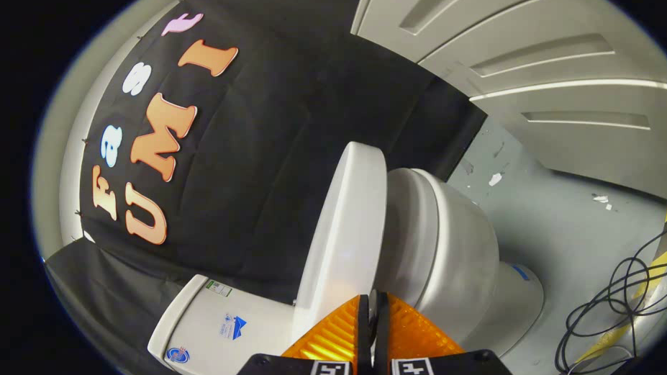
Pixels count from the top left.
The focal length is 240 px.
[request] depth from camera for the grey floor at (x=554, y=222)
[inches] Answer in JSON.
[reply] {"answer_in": 14.5}
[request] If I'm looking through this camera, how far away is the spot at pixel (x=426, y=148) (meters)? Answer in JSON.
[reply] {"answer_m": 0.988}
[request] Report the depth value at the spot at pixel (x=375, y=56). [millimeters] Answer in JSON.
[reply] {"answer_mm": 887}
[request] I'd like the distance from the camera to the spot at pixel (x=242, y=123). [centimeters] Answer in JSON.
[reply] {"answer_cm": 93.5}
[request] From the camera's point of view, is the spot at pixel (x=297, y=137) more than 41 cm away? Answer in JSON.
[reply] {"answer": true}
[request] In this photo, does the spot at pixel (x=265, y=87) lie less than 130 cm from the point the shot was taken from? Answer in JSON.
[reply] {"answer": true}
